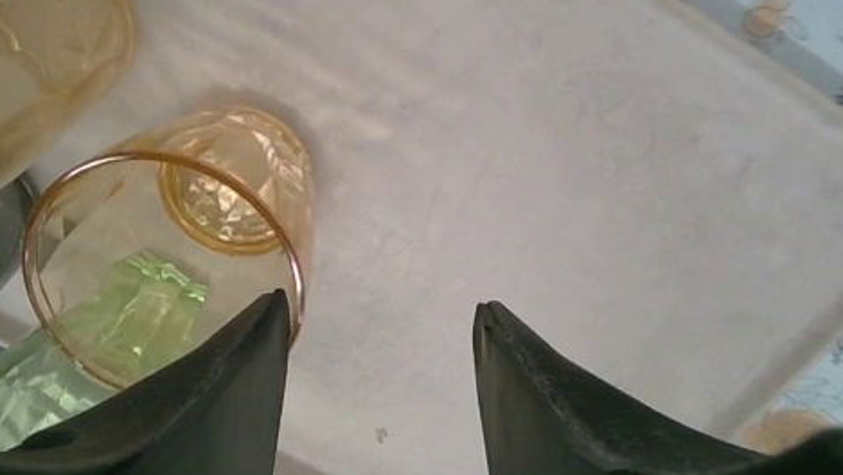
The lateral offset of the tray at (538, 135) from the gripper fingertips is 6 cm right.
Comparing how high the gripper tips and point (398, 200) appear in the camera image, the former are lower.
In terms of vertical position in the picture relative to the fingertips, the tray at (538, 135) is further up.
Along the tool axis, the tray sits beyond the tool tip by 12 cm.
